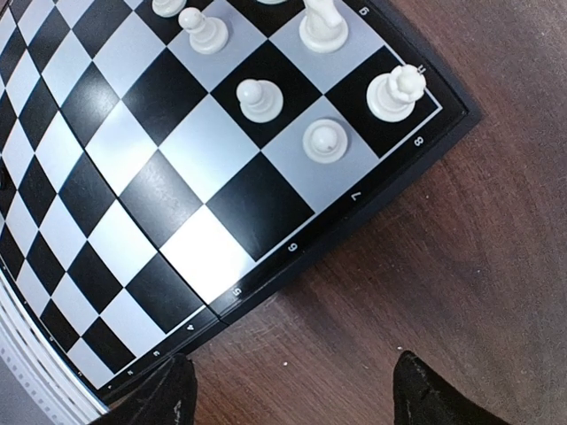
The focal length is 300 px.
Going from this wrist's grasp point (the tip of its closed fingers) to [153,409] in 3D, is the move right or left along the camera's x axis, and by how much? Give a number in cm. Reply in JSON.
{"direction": "left", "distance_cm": 3.7}

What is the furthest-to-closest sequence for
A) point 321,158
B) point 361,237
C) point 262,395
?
point 262,395
point 361,237
point 321,158

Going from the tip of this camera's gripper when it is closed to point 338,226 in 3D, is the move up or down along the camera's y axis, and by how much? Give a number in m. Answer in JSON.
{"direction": "up", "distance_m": 0.049}

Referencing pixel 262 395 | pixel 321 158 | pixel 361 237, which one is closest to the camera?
pixel 321 158

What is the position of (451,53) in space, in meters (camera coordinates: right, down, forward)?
(0.073, -0.071, 0.109)

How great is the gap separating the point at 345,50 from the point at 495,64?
0.08 m

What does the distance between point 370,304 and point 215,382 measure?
4.00 inches

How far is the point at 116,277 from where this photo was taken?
0.431 feet

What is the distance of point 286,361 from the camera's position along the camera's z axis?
0.14 m

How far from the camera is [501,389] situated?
0.13 metres

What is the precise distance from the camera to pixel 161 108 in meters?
0.11

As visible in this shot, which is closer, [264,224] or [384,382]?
[264,224]

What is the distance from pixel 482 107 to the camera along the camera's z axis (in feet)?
0.37

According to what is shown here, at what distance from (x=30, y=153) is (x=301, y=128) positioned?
0.508ft

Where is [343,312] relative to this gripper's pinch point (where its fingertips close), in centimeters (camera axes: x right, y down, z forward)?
(2.4, -0.6, 4.4)

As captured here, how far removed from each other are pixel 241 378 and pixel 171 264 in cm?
8.0

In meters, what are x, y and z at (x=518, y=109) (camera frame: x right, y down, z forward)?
(0.109, -0.048, 0.108)

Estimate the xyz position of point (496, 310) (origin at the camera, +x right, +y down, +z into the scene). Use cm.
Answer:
(10.9, 5.2, 12.6)

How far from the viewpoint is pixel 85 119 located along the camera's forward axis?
0.390ft

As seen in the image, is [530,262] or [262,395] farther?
[262,395]

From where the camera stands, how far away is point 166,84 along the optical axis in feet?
0.36

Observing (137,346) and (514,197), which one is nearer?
(514,197)

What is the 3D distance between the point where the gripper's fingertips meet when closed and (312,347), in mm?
53

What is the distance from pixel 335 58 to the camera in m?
0.10

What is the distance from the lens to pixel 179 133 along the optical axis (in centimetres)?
11.4

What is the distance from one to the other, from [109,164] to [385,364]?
16.9cm

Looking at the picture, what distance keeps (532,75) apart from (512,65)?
0.044 feet
